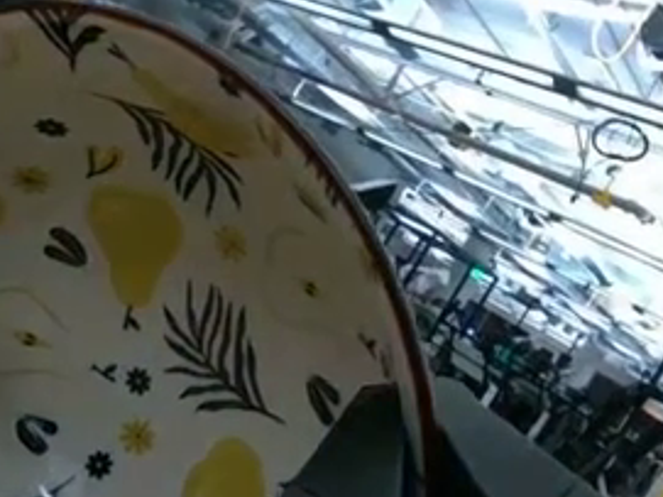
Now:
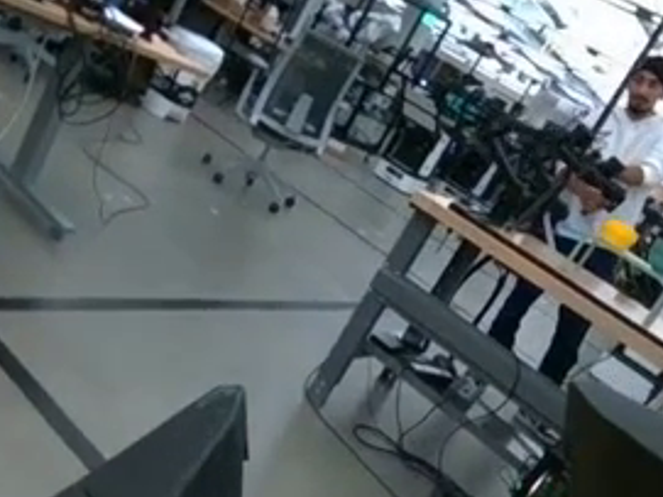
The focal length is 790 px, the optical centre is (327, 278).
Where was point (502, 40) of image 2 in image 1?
[548, 294]
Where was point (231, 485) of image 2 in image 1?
on the gripper
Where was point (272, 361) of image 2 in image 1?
out of view
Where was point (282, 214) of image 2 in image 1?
hidden
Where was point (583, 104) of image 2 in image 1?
[631, 358]
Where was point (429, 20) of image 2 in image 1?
[476, 274]
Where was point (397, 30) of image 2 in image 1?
[445, 283]
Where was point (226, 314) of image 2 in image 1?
out of view
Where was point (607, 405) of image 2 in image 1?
on the gripper
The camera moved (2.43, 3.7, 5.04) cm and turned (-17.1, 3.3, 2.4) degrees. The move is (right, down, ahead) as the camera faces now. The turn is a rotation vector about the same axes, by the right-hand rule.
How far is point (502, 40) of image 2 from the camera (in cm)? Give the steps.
In image 1: (548, 294)
Lens distortion: small
With the camera's turn undone = (548, 294) rotated by (17.1, -3.3, -2.4) degrees = (503, 45)
Disparity in y = 45 − 40 = 5 px, too small to triangulate
Depth ≈ 490.2 cm
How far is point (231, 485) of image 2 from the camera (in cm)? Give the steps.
In image 1: it moves with the camera, so can't triangulate
Depth ≈ 9.2 cm
